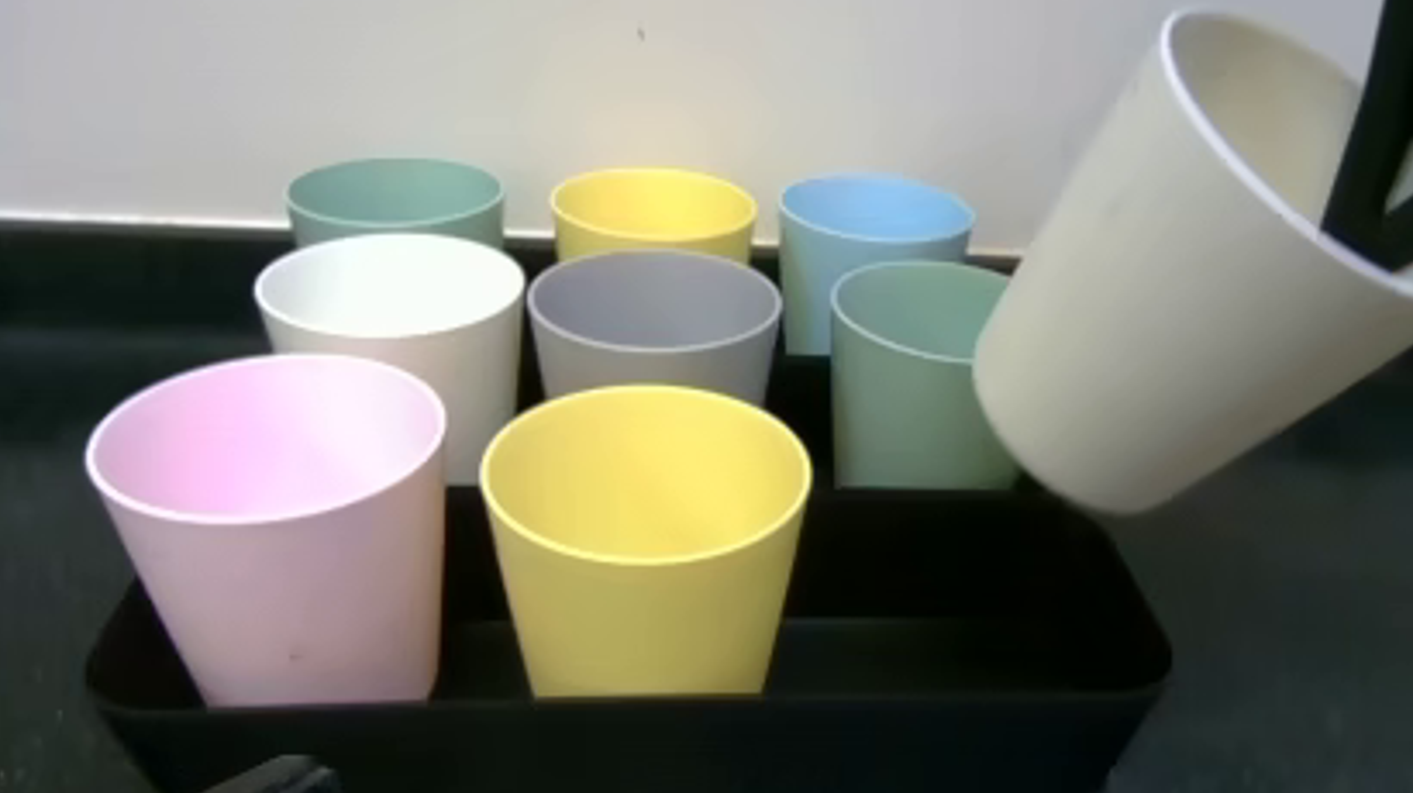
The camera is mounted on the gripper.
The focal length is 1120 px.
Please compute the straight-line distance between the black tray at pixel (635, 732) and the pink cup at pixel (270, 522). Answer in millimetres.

95 mm

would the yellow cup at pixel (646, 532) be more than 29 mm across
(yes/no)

Yes

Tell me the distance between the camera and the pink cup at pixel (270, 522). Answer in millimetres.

231 mm

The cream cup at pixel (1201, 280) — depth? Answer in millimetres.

193 mm

